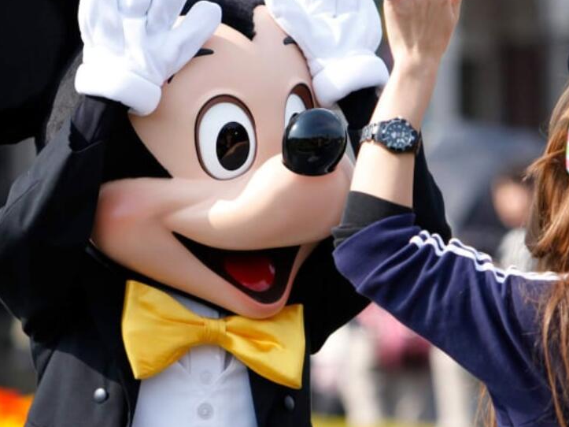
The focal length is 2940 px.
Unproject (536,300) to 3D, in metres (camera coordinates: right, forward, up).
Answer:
(0.39, 4.50, -0.13)

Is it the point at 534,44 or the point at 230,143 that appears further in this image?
the point at 534,44

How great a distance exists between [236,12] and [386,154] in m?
1.11

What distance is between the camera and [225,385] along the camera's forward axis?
5.40 meters

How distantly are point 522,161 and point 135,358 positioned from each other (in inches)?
395

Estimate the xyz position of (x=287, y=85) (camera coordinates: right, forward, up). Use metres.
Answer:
(0.01, 5.45, 0.24)

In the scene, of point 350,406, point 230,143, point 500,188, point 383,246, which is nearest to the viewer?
point 383,246

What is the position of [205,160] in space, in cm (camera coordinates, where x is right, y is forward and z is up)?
(-14, 532, 10)

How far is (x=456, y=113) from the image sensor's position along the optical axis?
1515 inches

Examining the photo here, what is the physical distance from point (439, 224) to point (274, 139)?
465 millimetres

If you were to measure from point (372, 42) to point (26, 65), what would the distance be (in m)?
0.68

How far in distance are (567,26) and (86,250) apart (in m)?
30.5

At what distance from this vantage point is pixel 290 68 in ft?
18.0

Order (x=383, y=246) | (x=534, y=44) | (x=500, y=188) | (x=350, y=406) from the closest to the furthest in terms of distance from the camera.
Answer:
(x=383, y=246)
(x=500, y=188)
(x=350, y=406)
(x=534, y=44)

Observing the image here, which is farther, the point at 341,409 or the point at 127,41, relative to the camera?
the point at 341,409

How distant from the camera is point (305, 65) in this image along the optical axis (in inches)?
220

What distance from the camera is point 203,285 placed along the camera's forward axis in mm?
5366

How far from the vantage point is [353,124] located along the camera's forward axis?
5.74 metres

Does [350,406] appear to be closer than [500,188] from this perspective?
No

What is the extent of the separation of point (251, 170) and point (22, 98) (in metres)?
0.50

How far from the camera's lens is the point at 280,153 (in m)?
5.38

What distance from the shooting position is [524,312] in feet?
14.8

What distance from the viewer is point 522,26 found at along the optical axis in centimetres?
4196
